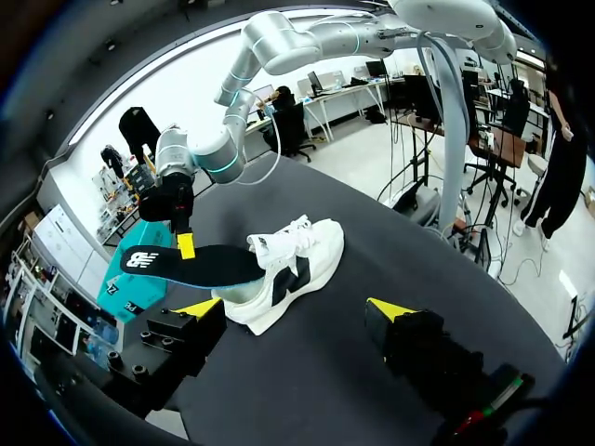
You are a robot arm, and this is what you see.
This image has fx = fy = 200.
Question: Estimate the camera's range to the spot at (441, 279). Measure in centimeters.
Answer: approximately 28 centimeters

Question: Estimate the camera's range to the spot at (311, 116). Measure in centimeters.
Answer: approximately 309 centimeters

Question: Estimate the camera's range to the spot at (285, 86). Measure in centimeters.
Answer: approximately 188 centimeters

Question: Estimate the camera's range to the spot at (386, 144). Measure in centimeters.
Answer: approximately 231 centimeters

